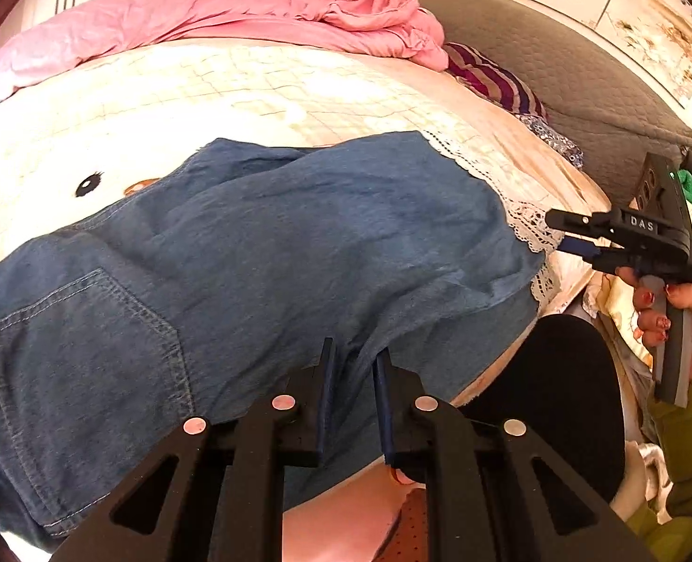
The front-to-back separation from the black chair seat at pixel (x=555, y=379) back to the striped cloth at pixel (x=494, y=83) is 61.4 cm.
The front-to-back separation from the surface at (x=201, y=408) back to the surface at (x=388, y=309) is 4.4 cm.
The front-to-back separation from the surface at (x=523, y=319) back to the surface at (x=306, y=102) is 10.7 cm.
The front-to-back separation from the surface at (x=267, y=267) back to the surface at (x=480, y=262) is 5.8 cm.
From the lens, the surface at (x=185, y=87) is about 27.6 cm away.
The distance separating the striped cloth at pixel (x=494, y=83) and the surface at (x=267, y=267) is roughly 118.4 cm.
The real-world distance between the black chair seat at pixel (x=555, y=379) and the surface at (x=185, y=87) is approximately 53.9 cm.
